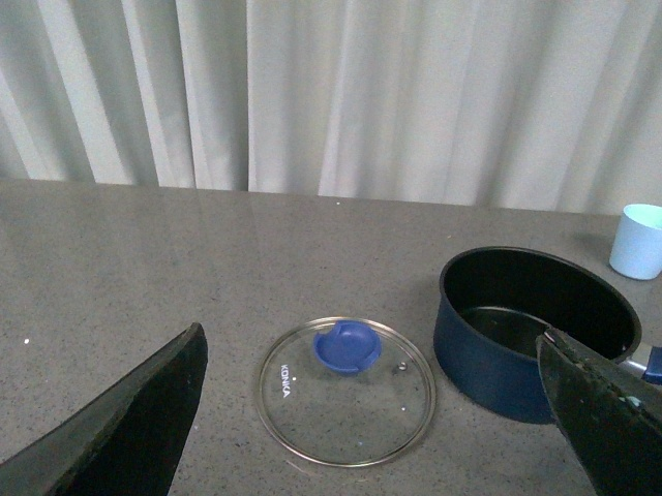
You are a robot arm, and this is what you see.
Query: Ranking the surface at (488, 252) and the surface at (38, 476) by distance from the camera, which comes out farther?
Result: the surface at (488, 252)
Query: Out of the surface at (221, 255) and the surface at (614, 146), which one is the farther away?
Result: the surface at (614, 146)
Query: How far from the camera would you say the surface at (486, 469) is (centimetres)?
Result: roughly 32.1 centimeters
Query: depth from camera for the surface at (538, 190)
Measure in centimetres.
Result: roughly 70.4 centimeters
